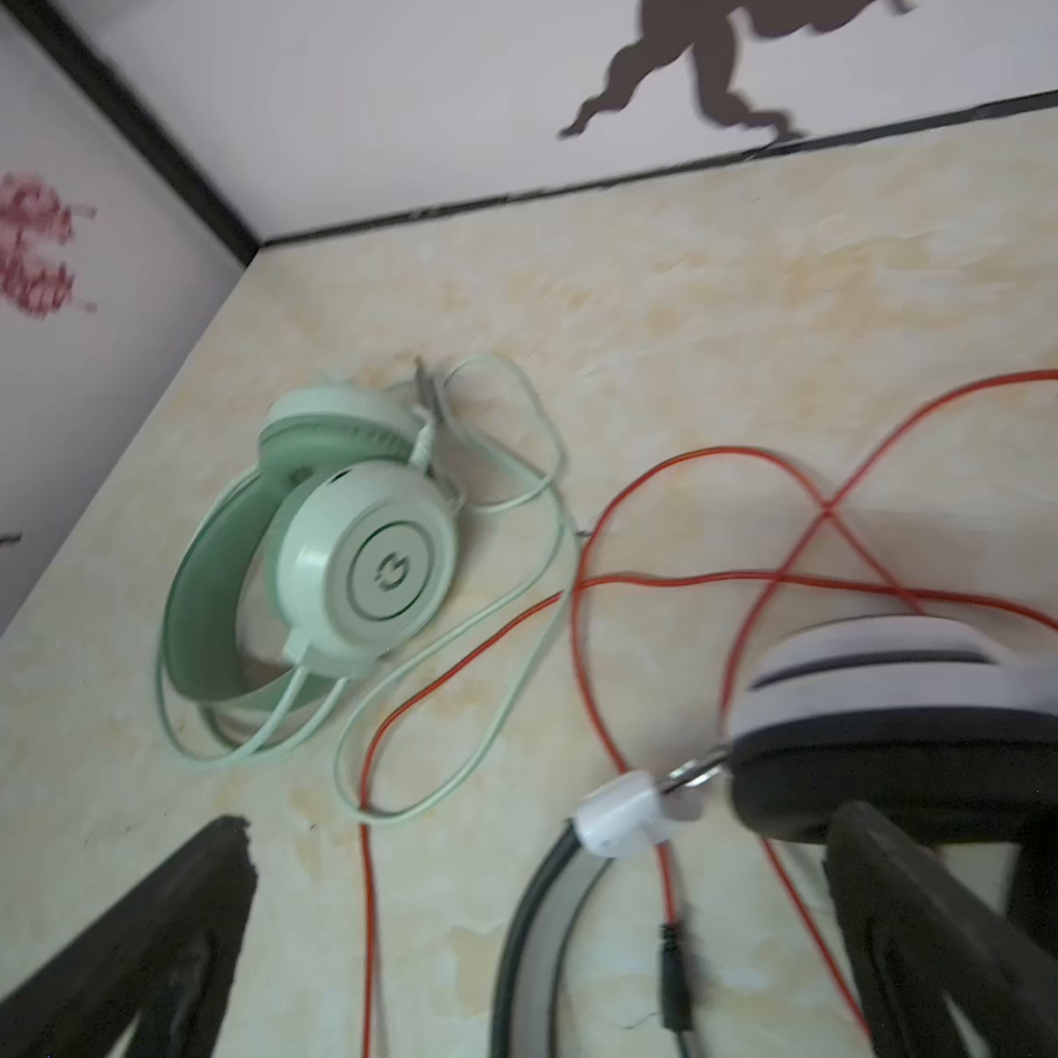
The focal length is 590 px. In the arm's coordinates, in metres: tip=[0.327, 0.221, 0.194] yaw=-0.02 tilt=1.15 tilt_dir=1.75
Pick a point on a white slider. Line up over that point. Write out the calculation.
White slider: pixel (621, 809)
Where the gripper would land: (724, 914)
Offset right in the image ≈ -0.022 m
Offset up in the image ≈ 0.027 m
Image right, in the arm's axes = (cos(yaw), sin(yaw)) = (cos(-0.02), sin(-0.02)) = (1.000, -0.020)
Image up, in the arm's axes = (-sin(yaw), cos(yaw)) = (0.020, 1.000)
Move = offset right · image right + offset up · image up = -0.022 · (1.000, -0.020) + 0.027 · (0.020, 1.000) = (-0.021, 0.027) m
Goal = tip + move = (0.327, 0.221) + (-0.021, 0.027) = (0.306, 0.248) m
Distance to move = √((-0.021)² + 0.027²) = 0.034 m
Lined up already (within 0.02 m)? 0.034 ≥ 0.02, so no
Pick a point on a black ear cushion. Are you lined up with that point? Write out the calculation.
Black ear cushion: pixel (907, 778)
Where the gripper would land: (724, 914)
Offset right in the image ≈ 0.065 m
Offset up in the image ≈ 0.019 m
Image right, in the arm's axes = (cos(yaw), sin(yaw)) = (cos(-0.02), sin(-0.02)) = (1.000, -0.020)
Image up, in the arm's axes = (-sin(yaw), cos(yaw)) = (0.020, 1.000)
Move = offset right · image right + offset up · image up = 0.065 · (1.000, -0.020) + 0.019 · (0.020, 1.000) = (0.065, 0.018) m
Goal = tip + move = (0.327, 0.221) + (0.065, 0.018) = (0.392, 0.239) m
Distance to move = √(0.065² + 0.018²) = 0.067 m
Lined up (within 0.02 m)? 0.067 ≥ 0.02, so no
